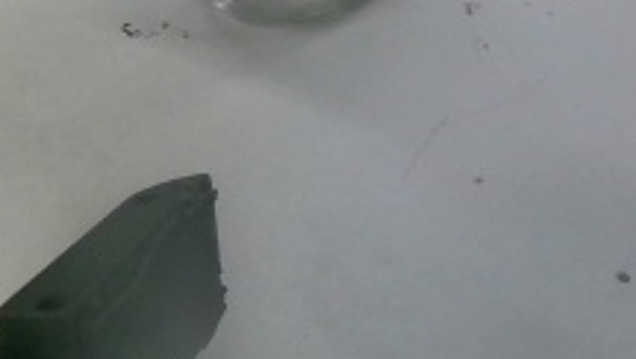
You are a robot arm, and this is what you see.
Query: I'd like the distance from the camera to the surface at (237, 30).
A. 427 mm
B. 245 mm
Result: B
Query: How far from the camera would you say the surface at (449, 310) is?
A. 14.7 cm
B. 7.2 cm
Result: A
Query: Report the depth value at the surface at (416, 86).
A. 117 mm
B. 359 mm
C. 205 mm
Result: C
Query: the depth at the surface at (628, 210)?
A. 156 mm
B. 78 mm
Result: A
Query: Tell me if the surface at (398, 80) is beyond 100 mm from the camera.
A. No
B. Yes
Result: B
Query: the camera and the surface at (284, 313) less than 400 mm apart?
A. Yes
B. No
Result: A
